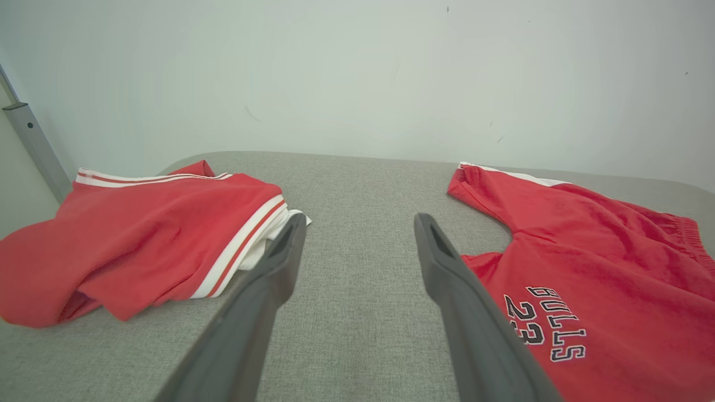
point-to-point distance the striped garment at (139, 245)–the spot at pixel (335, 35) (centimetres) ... 47.8
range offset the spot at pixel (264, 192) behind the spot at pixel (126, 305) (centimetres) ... 8.4
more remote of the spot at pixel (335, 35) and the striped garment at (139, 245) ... spot at pixel (335, 35)
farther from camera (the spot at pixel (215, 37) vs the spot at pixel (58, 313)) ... spot at pixel (215, 37)
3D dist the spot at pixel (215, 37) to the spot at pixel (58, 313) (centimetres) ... 51.6
